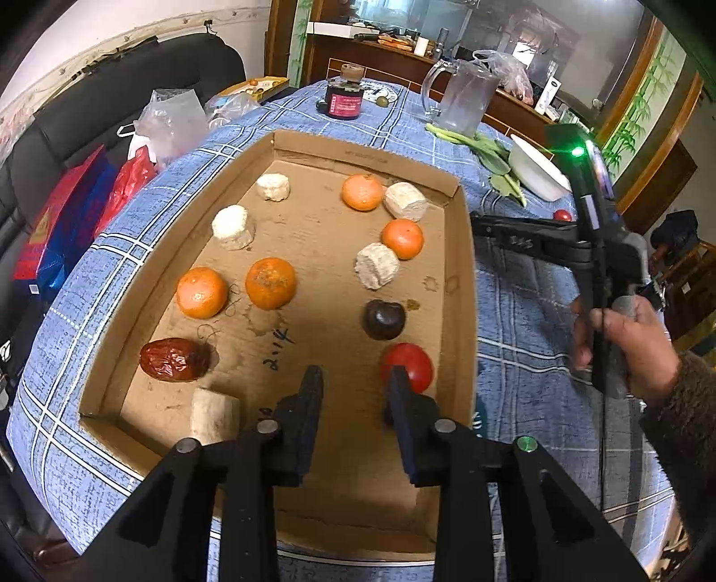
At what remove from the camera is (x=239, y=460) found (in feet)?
0.199

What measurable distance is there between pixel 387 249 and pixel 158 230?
191 mm

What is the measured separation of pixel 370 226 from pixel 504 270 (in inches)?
5.53

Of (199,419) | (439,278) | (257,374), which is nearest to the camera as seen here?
(199,419)

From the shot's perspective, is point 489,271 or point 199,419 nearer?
point 199,419

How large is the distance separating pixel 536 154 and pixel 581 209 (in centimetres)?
38.7

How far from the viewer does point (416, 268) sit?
0.716 feet

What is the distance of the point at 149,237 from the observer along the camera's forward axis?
0.177 m

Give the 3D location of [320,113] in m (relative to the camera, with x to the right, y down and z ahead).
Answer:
(-0.057, -0.293, 0.355)

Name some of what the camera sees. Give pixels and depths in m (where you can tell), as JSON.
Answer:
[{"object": "dark chestnut", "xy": [383, 319], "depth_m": 0.166}, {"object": "red date", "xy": [172, 359], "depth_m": 0.121}, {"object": "cardboard tray", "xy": [461, 268], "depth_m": 0.201}, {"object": "red tomato", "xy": [410, 365]}]

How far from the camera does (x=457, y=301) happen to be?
18.9cm

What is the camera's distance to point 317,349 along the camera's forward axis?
166 mm

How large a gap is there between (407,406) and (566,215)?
430mm

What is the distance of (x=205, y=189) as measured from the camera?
17.5cm

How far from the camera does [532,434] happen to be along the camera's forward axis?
16.3 centimetres

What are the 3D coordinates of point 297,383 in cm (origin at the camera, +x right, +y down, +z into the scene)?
(-3.5, 4.8, 15.3)

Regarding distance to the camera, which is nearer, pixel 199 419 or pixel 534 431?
pixel 199 419

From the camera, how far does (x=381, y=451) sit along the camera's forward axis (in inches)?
5.59
